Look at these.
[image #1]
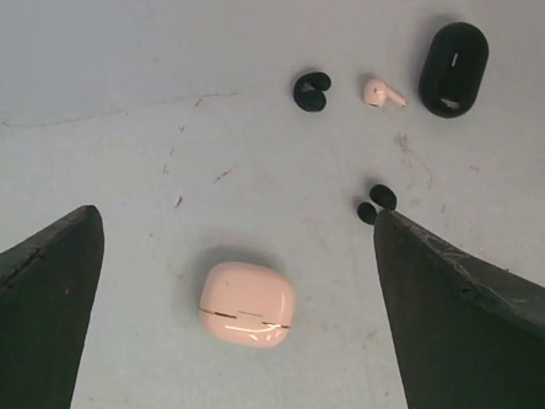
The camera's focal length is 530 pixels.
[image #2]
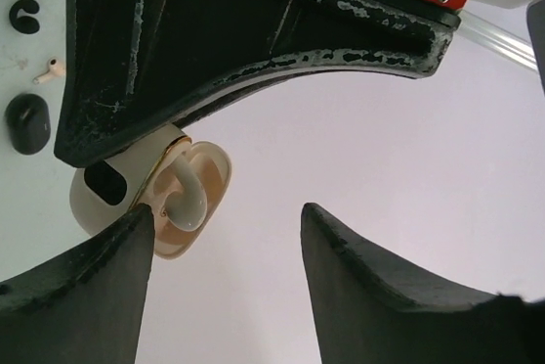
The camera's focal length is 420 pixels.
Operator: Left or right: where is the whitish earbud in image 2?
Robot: left
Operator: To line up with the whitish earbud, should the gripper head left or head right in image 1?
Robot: right
